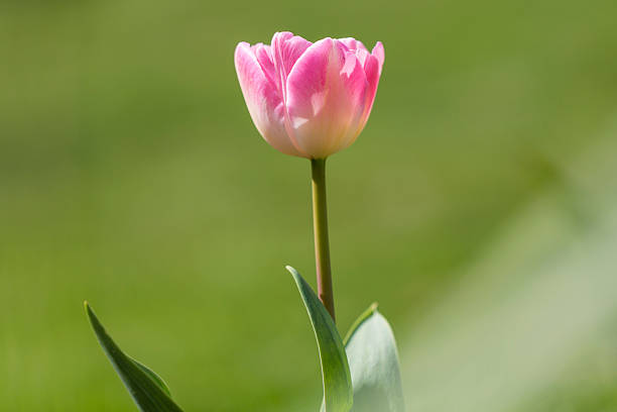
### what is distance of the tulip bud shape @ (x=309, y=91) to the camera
That's 44.9 centimetres.

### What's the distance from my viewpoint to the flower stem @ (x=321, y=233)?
44.9 centimetres or so.

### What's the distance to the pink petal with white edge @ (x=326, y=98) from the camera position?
It's 45.1 centimetres away.

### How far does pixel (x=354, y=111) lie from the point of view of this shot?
Roughly 45.9 centimetres from the viewpoint.

